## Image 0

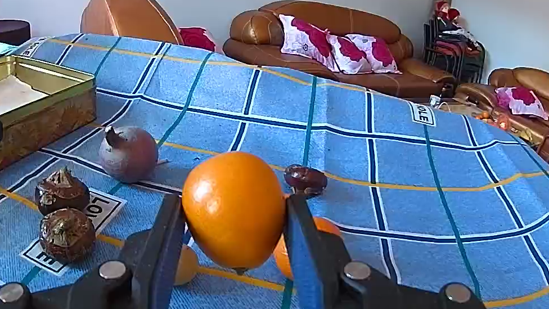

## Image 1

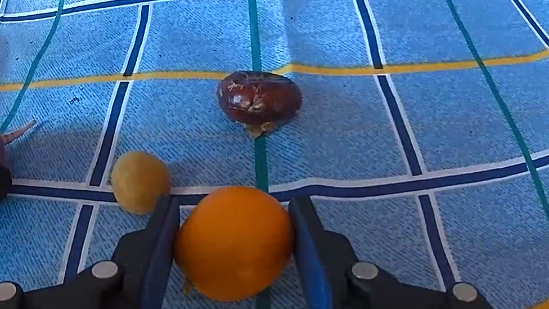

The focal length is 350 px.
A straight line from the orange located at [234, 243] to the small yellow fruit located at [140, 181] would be 56 mm long.
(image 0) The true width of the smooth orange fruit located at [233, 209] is 32 mm.
